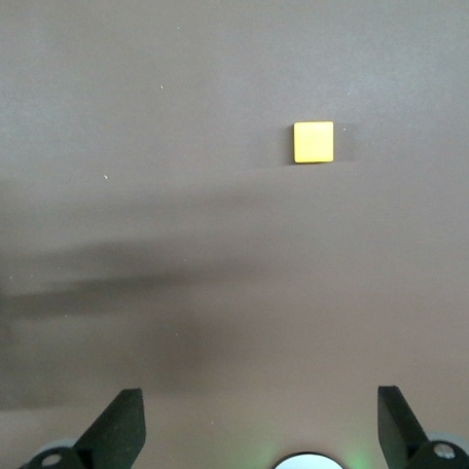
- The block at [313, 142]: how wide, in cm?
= 5.3
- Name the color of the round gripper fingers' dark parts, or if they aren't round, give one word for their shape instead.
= Angular
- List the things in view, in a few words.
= yellow block, gray surface, black gripper fingers, white rounded object
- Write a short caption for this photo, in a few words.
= Yellow block on a plain gray surface
